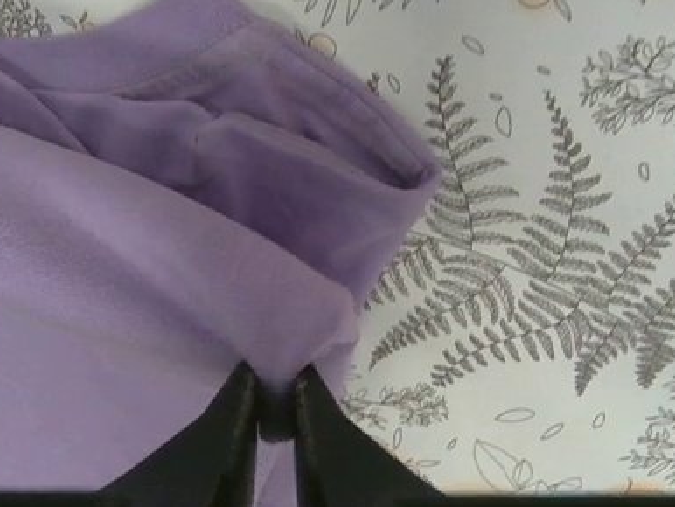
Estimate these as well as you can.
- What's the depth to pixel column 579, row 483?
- 9.4 in, roughly.
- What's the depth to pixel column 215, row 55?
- 7.4 in, roughly.
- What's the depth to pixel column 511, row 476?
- 9.6 in, roughly.
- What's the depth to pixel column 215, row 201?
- 7.5 in, roughly.
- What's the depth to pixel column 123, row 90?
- 7.6 in, roughly.
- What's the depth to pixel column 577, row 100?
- 7.4 in, roughly.
